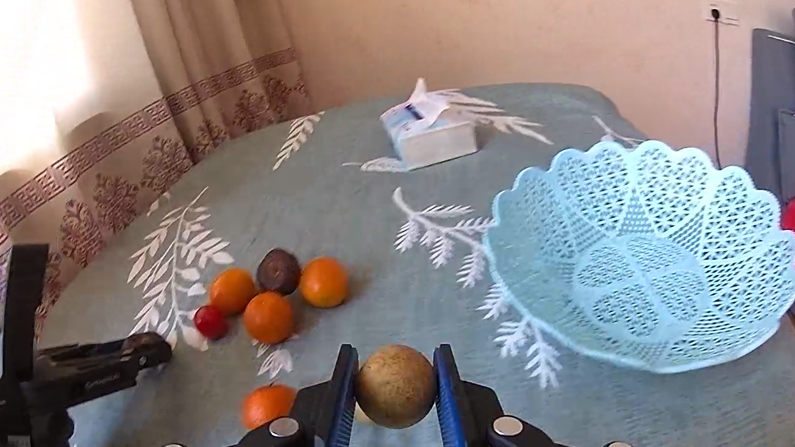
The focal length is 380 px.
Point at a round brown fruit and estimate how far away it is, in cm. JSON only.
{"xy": [394, 386], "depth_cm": 10.3}
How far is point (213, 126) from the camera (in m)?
0.77
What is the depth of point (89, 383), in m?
0.17
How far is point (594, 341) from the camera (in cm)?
19.5
